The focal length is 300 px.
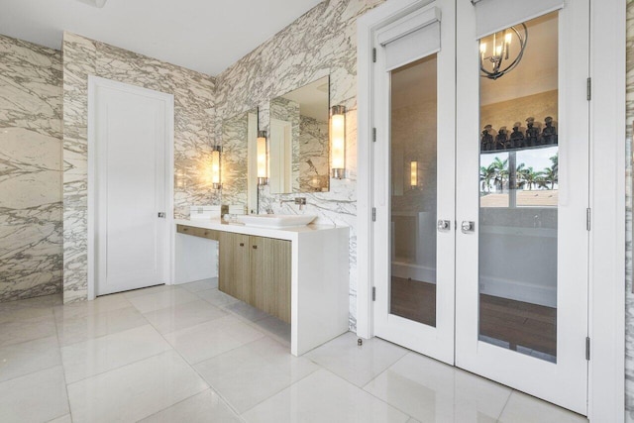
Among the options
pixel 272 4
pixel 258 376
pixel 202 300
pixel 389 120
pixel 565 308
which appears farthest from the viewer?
pixel 202 300

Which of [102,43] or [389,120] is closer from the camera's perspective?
[389,120]

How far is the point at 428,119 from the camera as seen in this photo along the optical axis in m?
2.19

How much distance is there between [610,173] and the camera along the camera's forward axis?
147cm

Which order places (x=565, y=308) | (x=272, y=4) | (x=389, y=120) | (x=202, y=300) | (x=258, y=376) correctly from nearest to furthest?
(x=565, y=308) < (x=258, y=376) < (x=389, y=120) < (x=272, y=4) < (x=202, y=300)

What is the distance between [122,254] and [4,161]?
5.14ft

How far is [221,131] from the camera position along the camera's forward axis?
4.32 meters

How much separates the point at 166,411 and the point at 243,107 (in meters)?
3.28

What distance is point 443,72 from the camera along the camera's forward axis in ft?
6.84

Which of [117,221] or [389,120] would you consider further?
[117,221]

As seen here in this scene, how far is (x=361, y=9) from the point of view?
2.48m

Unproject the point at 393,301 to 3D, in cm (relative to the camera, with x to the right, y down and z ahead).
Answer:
(61, 71, 239)

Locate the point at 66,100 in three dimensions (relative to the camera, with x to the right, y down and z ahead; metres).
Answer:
(-2.70, -1.20, 3.27)

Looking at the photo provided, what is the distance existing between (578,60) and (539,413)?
1.85 m

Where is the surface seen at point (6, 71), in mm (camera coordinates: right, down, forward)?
(-3465, -1558, 3387)

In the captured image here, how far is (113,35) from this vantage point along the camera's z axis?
3.33 meters

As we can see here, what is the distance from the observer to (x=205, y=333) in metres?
2.56

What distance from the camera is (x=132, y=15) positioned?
2998 millimetres

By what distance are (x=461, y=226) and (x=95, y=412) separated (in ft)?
7.68

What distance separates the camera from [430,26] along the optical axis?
2139 millimetres

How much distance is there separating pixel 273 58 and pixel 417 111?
6.28 feet

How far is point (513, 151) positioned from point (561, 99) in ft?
1.09
